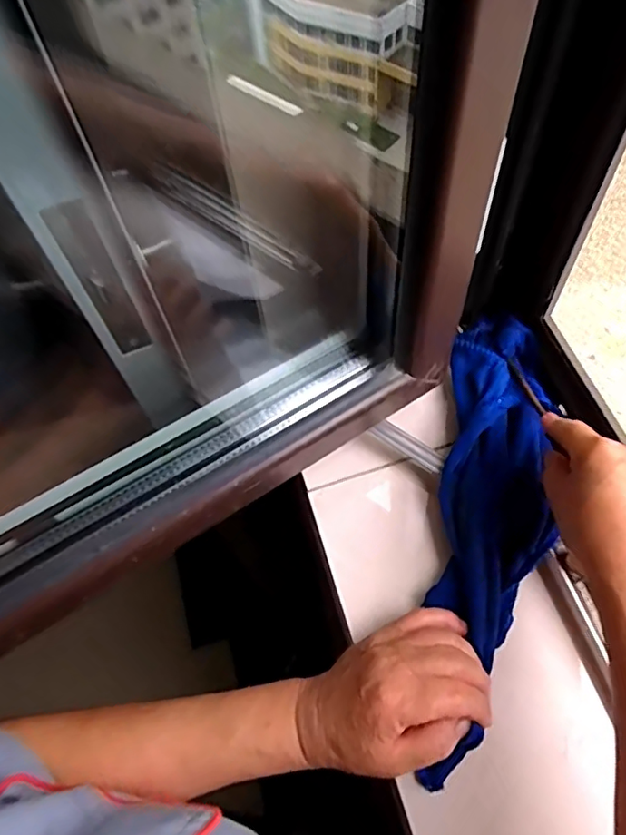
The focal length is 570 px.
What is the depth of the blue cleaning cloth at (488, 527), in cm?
41.4
